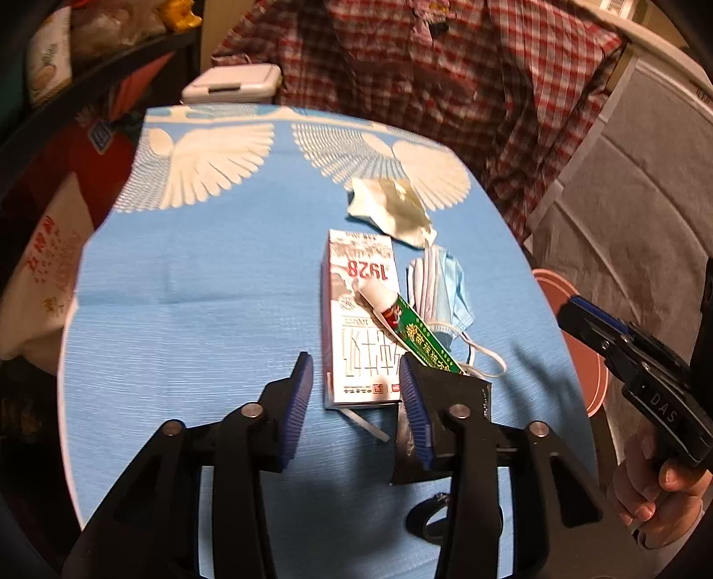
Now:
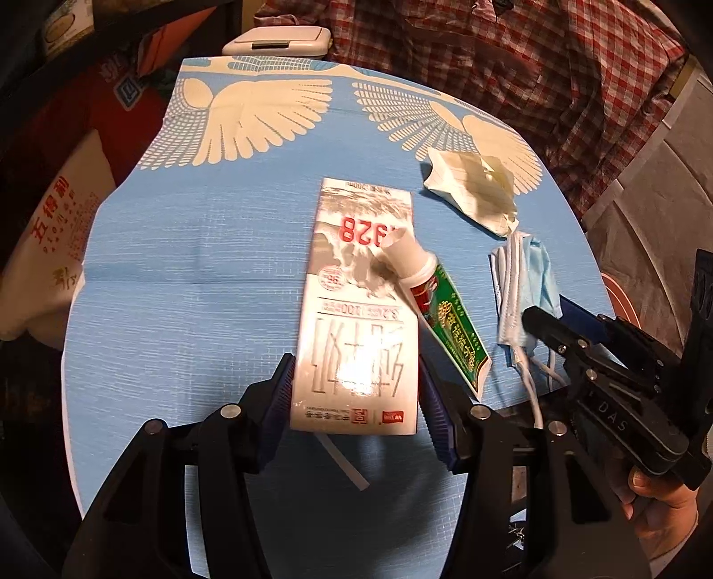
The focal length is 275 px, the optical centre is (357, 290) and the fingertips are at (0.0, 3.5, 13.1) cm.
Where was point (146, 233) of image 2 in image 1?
[126, 266]
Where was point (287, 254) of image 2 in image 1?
[236, 276]
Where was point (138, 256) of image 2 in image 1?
[121, 284]
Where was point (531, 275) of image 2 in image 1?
[447, 283]
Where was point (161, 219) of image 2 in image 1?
[137, 254]
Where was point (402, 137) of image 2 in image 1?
[333, 171]
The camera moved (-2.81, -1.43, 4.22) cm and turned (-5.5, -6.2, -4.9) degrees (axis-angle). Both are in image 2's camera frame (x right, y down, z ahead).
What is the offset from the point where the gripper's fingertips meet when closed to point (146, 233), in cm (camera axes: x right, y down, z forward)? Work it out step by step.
Same point in image 1: (126, 266)
Lens distortion: too large to triangulate
Depth by eye ≈ 13.7 cm
Right of the camera ≈ -13.7 cm
Down from the camera ≈ -3.7 cm
Offset = (right, down, depth) - fingertips = (-13.7, -3.7, 13.7) - (0.0, 3.5, 13.1) = (-13.7, -7.2, 0.6) cm
Would the fingertips close on that exact spot? no
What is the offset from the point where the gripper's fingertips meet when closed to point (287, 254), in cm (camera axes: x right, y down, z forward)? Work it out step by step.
Same point in image 1: (236, 276)
Lens distortion: too large to triangulate
Depth by eye ≈ 15.6 cm
Right of the camera = (x - centre x) × depth / focal length = (287 - 357) × 15.6 / 275 = -4.0 cm
Down from the camera = (y - centre y) × depth / focal length = (254 - 290) × 15.6 / 275 = -2.0 cm
Offset = (right, down, depth) - fingertips = (-4.0, -2.0, 15.6) - (0.0, 3.5, 13.1) = (-4.0, -5.5, 2.5) cm
Would the fingertips close on that exact spot? no
